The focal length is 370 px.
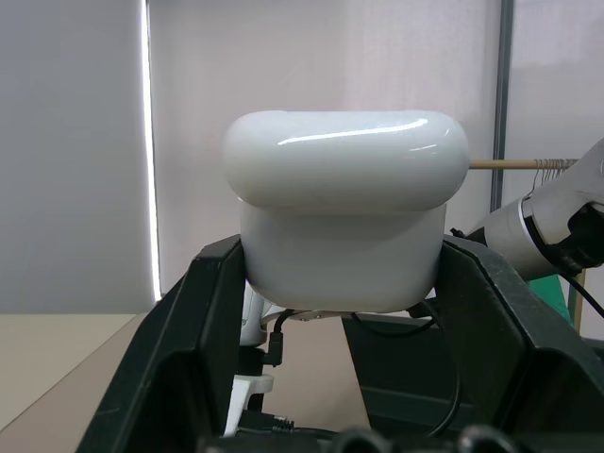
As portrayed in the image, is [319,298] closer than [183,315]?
No

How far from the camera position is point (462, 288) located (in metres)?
0.081

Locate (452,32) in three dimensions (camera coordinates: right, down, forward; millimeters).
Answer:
(381, -498, 925)

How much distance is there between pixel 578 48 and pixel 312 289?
1.159 metres

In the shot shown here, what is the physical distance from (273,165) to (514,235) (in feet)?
0.890

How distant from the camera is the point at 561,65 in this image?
3.003 ft

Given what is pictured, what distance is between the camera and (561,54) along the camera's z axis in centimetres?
91.2

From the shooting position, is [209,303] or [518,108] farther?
[518,108]

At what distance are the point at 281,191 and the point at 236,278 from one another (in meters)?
0.026

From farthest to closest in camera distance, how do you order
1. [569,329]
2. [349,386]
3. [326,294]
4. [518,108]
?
[518,108]
[349,386]
[326,294]
[569,329]

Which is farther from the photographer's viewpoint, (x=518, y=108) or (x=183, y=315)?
(x=518, y=108)

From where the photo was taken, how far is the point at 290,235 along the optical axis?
89 mm

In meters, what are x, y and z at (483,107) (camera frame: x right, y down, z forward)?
(0.468, -0.313, 0.943)

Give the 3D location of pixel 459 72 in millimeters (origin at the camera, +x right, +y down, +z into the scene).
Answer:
(402, -401, 937)

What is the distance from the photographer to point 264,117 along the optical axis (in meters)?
0.078

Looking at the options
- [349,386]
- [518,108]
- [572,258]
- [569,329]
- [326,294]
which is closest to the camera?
[569,329]

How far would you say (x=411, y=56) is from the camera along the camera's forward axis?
0.941 meters

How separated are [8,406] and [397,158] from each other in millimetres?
505

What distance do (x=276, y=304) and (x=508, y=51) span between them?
1084mm

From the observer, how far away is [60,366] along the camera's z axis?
18.69 inches

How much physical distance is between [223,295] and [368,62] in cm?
99.7

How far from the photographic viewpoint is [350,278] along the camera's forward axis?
9.1 centimetres

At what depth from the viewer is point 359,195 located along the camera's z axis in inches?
2.96
